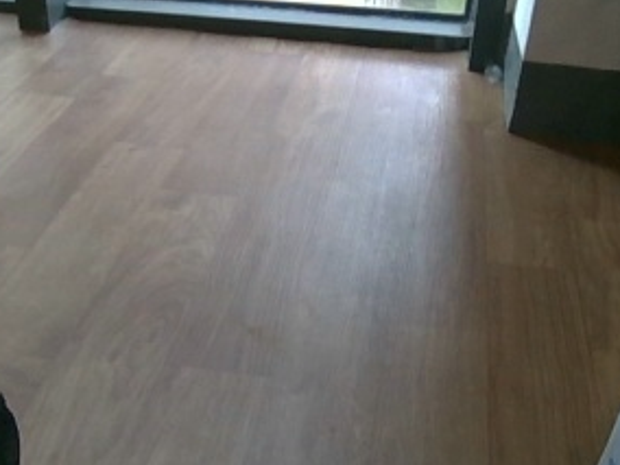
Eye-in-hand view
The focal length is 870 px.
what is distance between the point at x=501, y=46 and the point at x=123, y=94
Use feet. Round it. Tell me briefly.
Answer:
approx 2 ft
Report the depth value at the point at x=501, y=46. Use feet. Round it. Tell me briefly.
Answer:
The point at x=501, y=46 sits about 5 ft away.
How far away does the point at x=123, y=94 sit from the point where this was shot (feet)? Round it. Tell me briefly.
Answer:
4 ft, roughly.
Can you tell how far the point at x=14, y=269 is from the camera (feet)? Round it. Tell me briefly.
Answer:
Looks like 3 ft.
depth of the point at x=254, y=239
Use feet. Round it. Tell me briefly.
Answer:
The camera is 3 ft from the point at x=254, y=239.
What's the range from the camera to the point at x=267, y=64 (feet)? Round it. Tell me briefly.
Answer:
5 ft or so.
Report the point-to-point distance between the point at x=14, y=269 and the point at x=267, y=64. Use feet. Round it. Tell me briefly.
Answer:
roughly 2 ft
